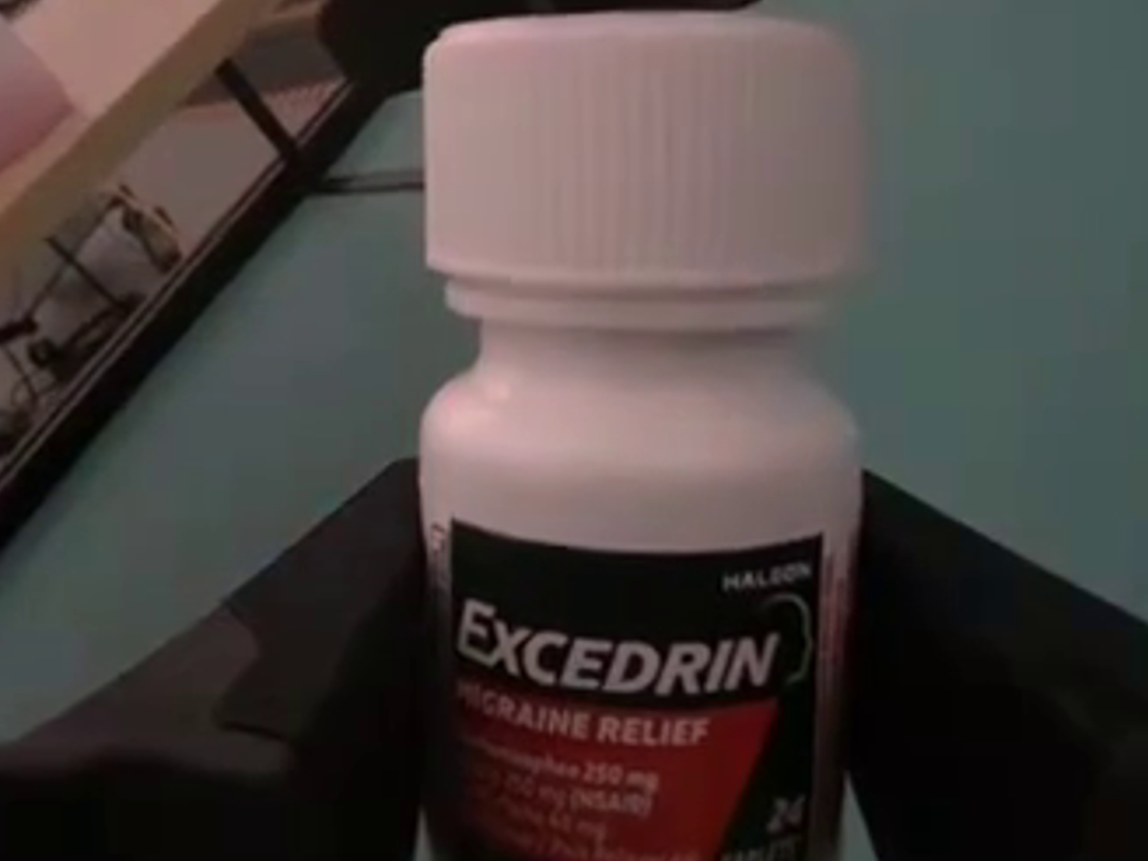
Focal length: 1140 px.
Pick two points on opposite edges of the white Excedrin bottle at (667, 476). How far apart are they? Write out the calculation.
Physical size ≈ 3.1 cm
Edge pixels: (421, 476), (862, 476)
Size in the image = 862 - 421 = 441 px
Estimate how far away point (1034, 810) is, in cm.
6.4
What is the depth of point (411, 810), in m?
0.08
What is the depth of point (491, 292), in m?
0.08
